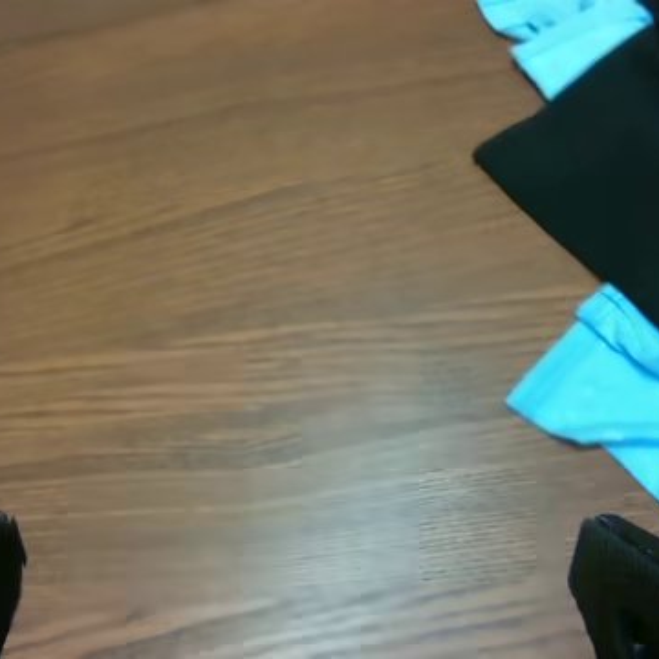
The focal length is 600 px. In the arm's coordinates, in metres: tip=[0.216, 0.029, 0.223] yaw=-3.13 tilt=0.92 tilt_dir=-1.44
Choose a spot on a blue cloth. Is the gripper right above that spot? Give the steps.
Blue cloth: at (617, 392)
Going straight down, the gripper lands at: (368, 608)
Gap right in the picture ≈ 0.143 m
Gap up in the picture ≈ 0.108 m
Picture right, in the arm's axes = (cos(yaw), sin(yaw)) = (cos(-3.13), sin(-3.13)) = (-1.000, -0.012)
Picture up, in the arm's axes = (-sin(yaw), cos(yaw)) = (0.012, -1.000)
Move = gap right × picture right + gap up × picture up = 0.143 × (-1.000, -0.012) + 0.108 × (0.012, -1.000) = (-0.142, -0.110) m
New position = tip + move = (0.216, 0.029) + (-0.142, -0.110) = (0.074, -0.081) m
Distance to move = √((-0.142)² + (-0.110)²) = 0.180 m
Lined up (within 0.02 m)? 0.180 ≥ 0.02, so no
